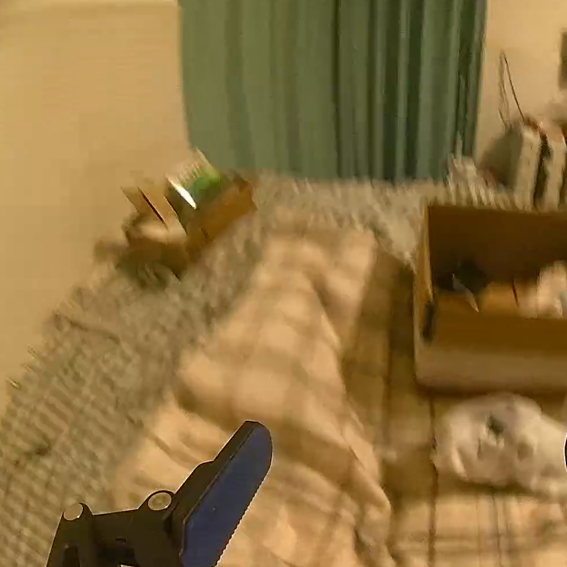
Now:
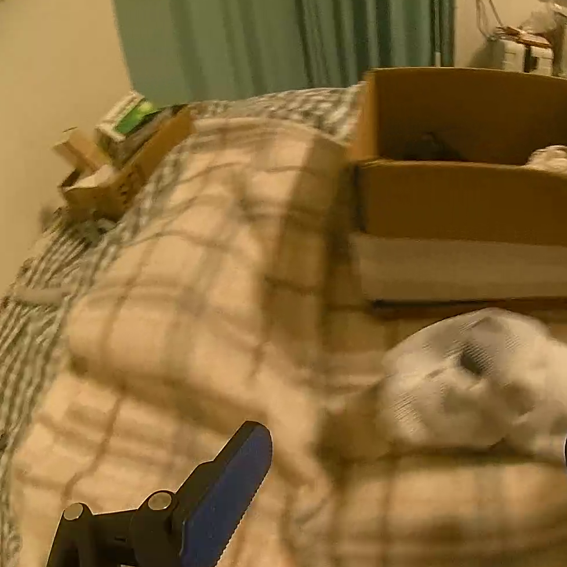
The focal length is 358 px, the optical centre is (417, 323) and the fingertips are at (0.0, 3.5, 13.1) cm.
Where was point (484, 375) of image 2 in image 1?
[503, 437]
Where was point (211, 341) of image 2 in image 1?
[315, 402]
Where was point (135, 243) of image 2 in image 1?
[237, 316]
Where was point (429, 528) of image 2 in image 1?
[461, 534]
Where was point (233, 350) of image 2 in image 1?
[327, 409]
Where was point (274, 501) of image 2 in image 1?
[350, 516]
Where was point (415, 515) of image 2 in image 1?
[452, 527]
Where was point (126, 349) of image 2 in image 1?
[251, 399]
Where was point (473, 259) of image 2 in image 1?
[496, 363]
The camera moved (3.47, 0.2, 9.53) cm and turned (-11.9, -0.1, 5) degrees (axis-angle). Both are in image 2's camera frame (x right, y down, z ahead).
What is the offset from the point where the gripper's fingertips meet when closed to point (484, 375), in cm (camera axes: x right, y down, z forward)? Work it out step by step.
Match in image 1: (503, 437)
Lens distortion: too large to triangulate
Depth ≈ 13.6 cm
Right of the camera = (x - centre x) · depth / focal length = (484 - 417) · 13.6 / 358 = 2.5 cm
Down from the camera = (y - centre y) · depth / focal length = (375 - 323) · 13.6 / 358 = 2.0 cm
Offset = (right, down, depth) - fingertips = (2.5, 2.0, 13.6) - (0.0, 3.5, 13.1) = (2.5, -1.5, 0.5) cm
Between the fingers? maybe
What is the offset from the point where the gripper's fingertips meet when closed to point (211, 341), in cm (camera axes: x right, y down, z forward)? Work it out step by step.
Match in image 1: (315, 402)
Lens distortion: too large to triangulate
Depth ≈ 15.8 cm
Right of the camera ≈ -10.3 cm
Down from the camera ≈ 0.9 cm
Offset = (right, down, depth) - fingertips = (-10.3, 0.9, 15.8) - (0.0, 3.5, 13.1) = (-10.3, -2.6, 2.7) cm
Between the fingers? no
